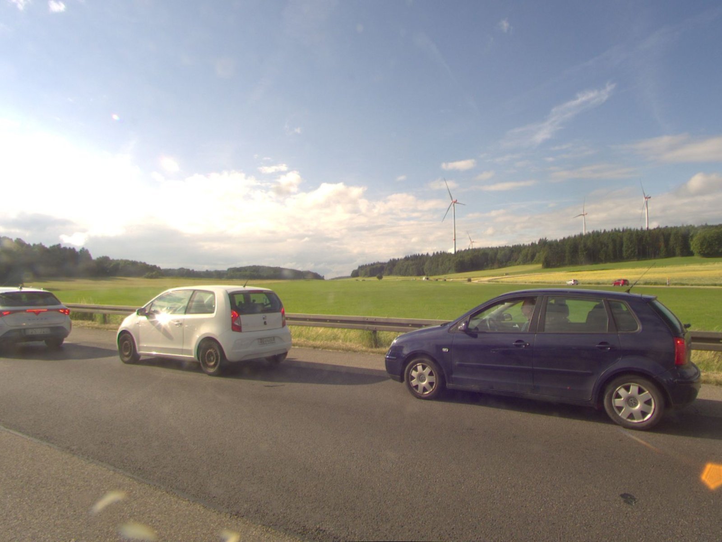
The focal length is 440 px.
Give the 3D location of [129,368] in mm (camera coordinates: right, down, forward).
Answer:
(-4129, 1683, 8202)

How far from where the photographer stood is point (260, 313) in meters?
7.87

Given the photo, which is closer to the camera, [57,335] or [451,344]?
[451,344]

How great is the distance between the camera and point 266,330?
7.91 metres

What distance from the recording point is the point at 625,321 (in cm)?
471

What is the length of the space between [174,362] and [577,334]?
719 centimetres

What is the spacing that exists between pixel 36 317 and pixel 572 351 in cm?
1118

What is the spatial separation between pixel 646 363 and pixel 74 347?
12.0m

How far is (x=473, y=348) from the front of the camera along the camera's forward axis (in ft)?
17.5

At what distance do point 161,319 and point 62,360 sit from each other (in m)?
2.16

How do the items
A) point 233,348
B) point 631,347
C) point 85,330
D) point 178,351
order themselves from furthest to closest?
point 85,330
point 178,351
point 233,348
point 631,347

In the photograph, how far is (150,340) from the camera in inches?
331

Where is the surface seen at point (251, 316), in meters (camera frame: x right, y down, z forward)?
(-1.87, 0.76, 7.75)

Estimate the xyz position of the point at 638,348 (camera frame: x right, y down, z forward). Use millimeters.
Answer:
(2872, 764, 4392)

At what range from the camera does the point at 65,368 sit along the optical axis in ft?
27.1

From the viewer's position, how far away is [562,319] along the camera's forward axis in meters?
5.96

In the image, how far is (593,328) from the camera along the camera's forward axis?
536 centimetres

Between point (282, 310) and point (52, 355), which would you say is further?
point (52, 355)

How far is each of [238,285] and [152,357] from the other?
8.86ft

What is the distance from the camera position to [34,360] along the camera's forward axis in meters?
9.25

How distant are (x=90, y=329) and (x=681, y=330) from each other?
55.2 feet

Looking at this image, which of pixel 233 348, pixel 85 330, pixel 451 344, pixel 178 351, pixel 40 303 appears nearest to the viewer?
pixel 451 344

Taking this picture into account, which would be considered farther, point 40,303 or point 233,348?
point 40,303
